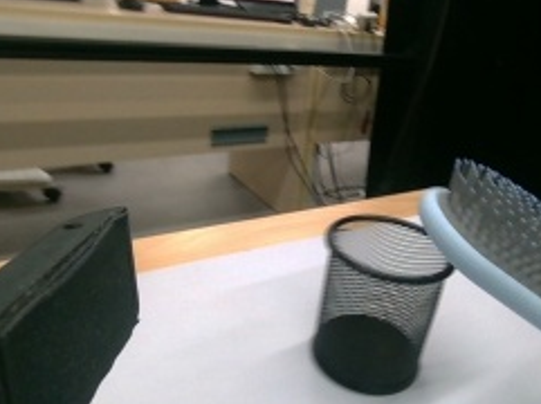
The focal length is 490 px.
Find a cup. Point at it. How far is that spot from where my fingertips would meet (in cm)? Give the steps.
Where the fingertips would meet: at (352, 227), depth ≈ 11.4 cm
Cup: at (358, 328), depth ≈ 31.8 cm
Ahead = object depth − fingertip depth = 31.8 − 11.4 = 20.4 cm
Right of the fingertips ≈ 2.1 cm
Down from the fingertips ≈ 8.0 cm
Distance = √(ahead² + right² + down²) = √(20.4² + 2.1² + 8.0²) = 22.0 cm
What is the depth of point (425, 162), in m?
1.62
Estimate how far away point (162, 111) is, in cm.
146.2
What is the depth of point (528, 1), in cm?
138.8
